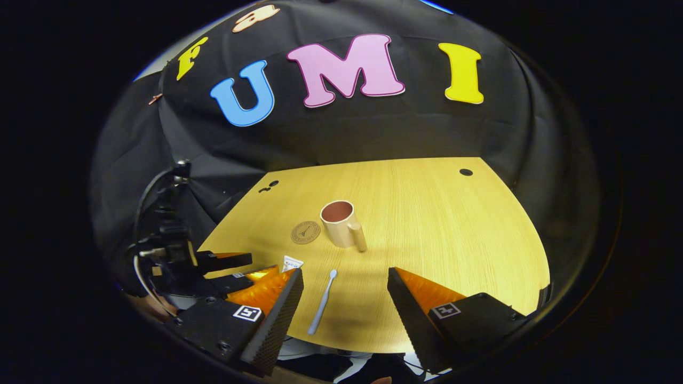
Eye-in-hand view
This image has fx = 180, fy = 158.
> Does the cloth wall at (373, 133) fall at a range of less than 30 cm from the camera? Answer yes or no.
No
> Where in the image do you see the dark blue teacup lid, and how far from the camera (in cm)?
I don't see the dark blue teacup lid anywhere in the frame.
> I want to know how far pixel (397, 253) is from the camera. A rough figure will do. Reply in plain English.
That's 34 cm.
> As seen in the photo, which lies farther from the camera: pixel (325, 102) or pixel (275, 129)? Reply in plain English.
Pixel (275, 129) is farther.
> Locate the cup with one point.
(341, 224)
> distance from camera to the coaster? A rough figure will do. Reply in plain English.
That's 47 cm.
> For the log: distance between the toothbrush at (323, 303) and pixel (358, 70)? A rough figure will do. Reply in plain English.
Around 71 cm.
